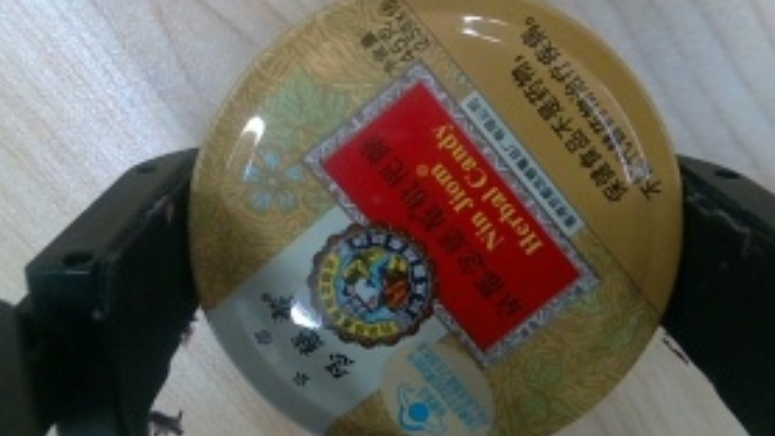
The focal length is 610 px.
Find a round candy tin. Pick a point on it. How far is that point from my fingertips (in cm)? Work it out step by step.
Where the fingertips would meet: pixel (410, 197), depth ≈ 11.2 cm
Round candy tin: pixel (435, 185), depth ≈ 8.0 cm
Ahead = object depth - fingertip depth = 8.0 - 11.2 = -3.2 cm
Right of the fingertips ≈ 0.1 cm
Down from the fingertips ≈ -0.3 cm
Distance = √(ahead² + right² + down²) = √((-3.2)² + 0.1² + (-0.3)²) = 3.2 cm
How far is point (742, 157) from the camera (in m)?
0.13
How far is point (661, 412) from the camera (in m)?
0.14
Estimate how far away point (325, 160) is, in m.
0.08
